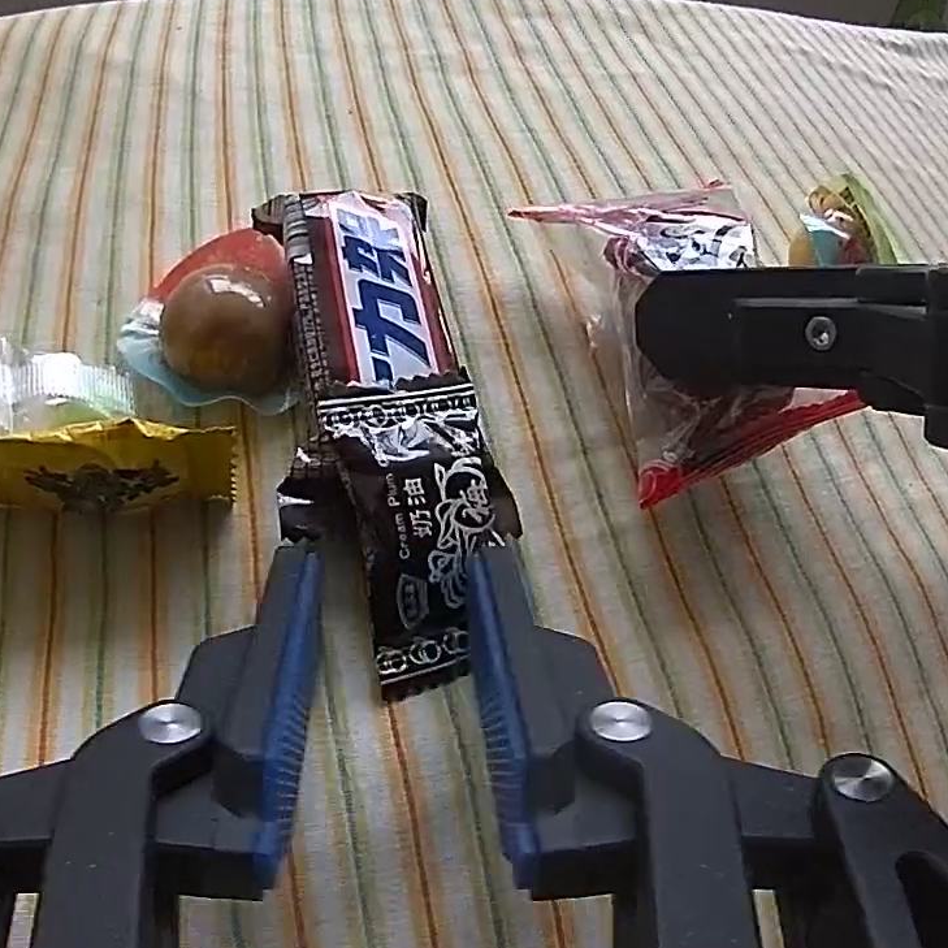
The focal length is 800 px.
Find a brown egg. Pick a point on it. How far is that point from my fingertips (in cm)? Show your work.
Where the fingertips would meet: pixel (392, 573), depth ≈ 13.1 cm
Brown egg: pixel (224, 319), depth ≈ 14.5 cm
Forward = object depth − fingertip depth = 14.5 − 13.1 = 1.4 cm
Right of the fingertips ≈ -3.1 cm
Down from the fingertips ≈ -4.3 cm
Straight-line distance = √(forward² + right² + down²) = √(1.4² + (-3.1)² + (-4.3)²) = 5.5 cm
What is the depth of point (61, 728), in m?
0.108
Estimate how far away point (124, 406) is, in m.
0.135
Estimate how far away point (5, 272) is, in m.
0.167
